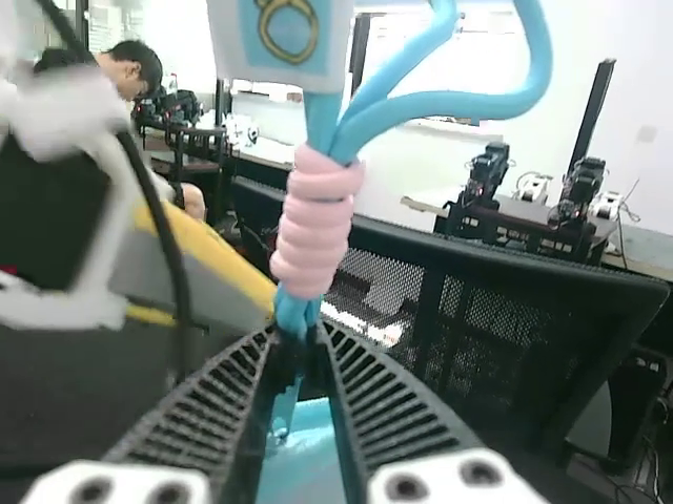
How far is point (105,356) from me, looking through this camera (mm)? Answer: Approx. 511 mm
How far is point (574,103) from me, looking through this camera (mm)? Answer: Approx. 1910 mm
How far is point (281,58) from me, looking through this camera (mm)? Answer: Approx. 91 mm
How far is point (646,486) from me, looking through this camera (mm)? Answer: Approx. 1302 mm
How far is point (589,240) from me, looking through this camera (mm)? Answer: Approx. 1105 mm
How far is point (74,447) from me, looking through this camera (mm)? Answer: Approx. 390 mm
